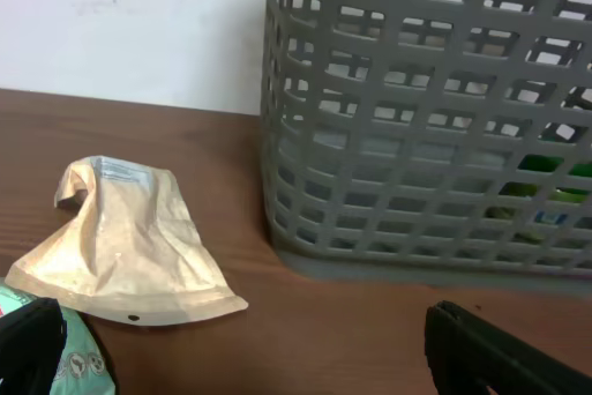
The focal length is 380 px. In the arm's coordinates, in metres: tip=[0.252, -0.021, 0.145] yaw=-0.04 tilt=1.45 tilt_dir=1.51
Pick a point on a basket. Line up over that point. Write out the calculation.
Basket: at (426, 153)
Going straight down, the gripper lands: below the image
Offset right in the image ≈ 0.125 m
Offset up in the image ≈ 0.159 m
Image right, in the arm's axes = (cos(yaw), sin(yaw)) = (cos(-0.04), sin(-0.04)) = (0.999, -0.040)
Image up, in the arm's axes = (-sin(yaw), cos(yaw)) = (0.040, 0.999)
Move = offset right · image right + offset up · image up = 0.125 · (0.999, -0.040) + 0.159 · (0.040, 0.999) = (0.131, 0.154) m
New position = tip + move = (0.252, -0.021) + (0.131, 0.154) = (0.383, 0.133) m
Distance to move = √(0.131² + 0.154²) = 0.202 m
Lined up before the move (within 0.02 m)? 0.202 ≥ 0.02, so no
